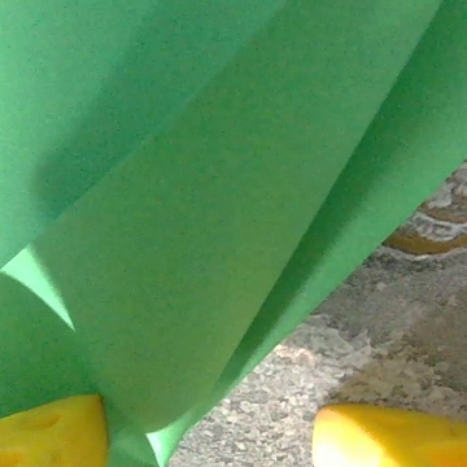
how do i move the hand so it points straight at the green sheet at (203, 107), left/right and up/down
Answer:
left: 0 inches, up: 2 inches
